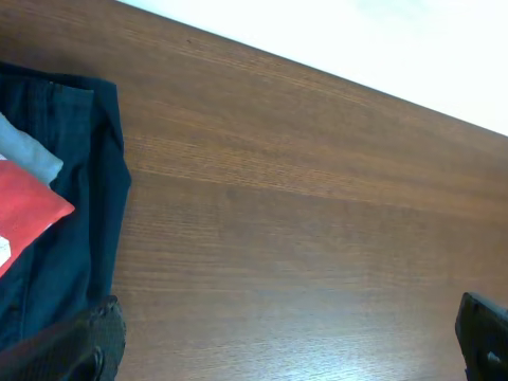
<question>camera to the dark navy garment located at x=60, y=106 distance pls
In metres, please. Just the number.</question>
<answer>0.233</answer>
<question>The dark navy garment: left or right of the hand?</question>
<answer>left</answer>
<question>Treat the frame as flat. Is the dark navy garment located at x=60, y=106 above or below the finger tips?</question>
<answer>above</answer>
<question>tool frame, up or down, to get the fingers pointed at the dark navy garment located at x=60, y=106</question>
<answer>up</answer>
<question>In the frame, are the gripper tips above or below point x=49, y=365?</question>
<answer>above</answer>
